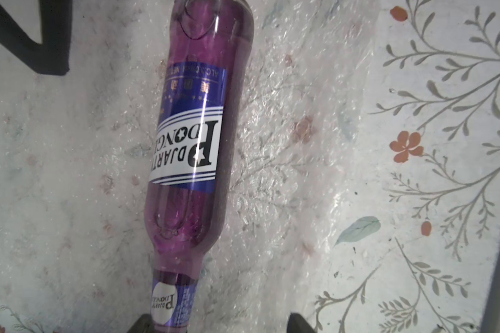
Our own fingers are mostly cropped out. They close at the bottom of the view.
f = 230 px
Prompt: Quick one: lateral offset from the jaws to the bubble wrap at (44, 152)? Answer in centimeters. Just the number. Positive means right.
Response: -16.8

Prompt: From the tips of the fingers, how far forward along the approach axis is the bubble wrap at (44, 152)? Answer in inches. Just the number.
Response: 5.7

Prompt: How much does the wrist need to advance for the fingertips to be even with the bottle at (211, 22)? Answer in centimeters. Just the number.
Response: 9.5

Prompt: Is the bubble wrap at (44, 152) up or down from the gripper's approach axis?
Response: up

